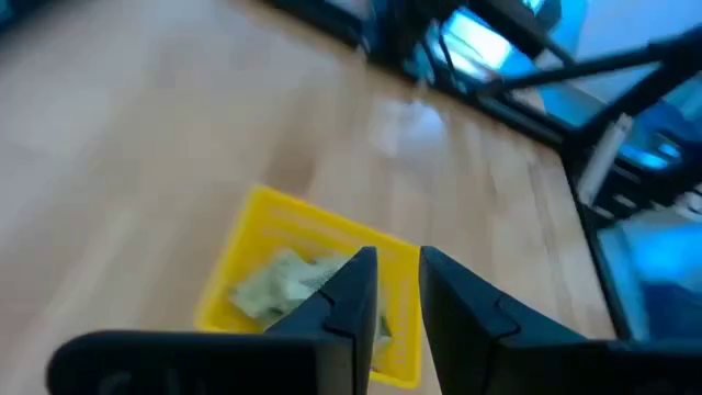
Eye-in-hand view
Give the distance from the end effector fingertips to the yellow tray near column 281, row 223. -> 198 millimetres
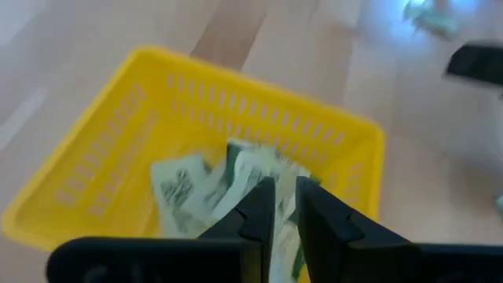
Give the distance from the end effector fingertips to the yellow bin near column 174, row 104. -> 105 millimetres
